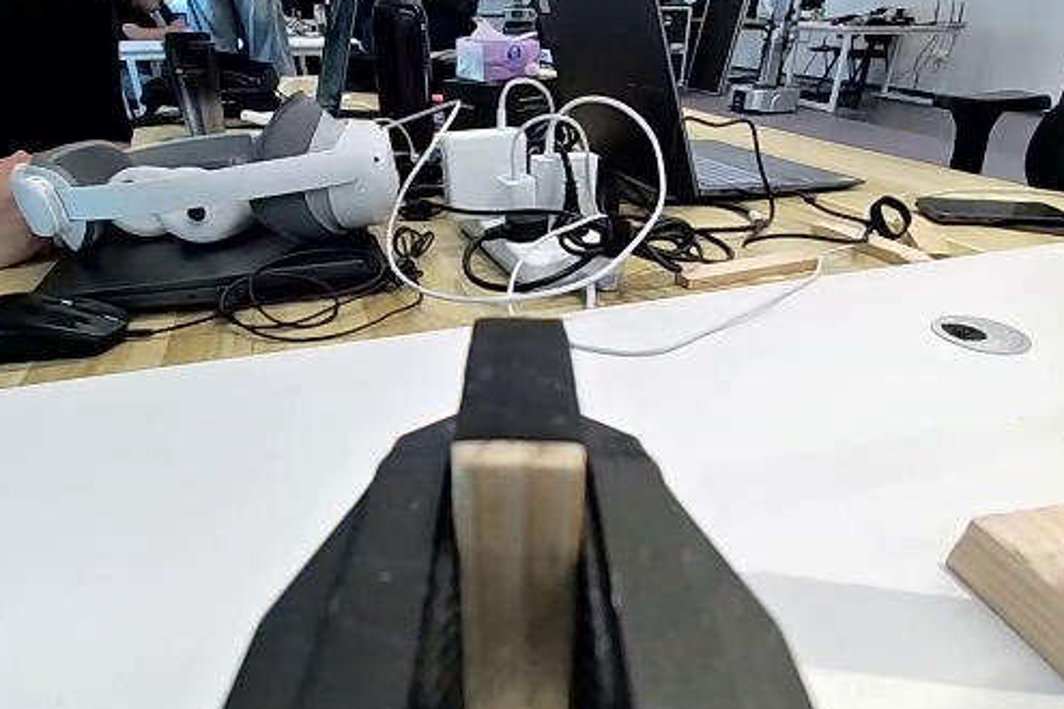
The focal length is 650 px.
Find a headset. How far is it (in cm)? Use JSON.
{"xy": [317, 177], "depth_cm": 52.3}
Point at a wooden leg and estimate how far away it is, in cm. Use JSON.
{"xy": [516, 488], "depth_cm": 6.7}
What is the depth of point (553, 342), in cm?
9.3
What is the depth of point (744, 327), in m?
0.481
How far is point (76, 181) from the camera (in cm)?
53.0
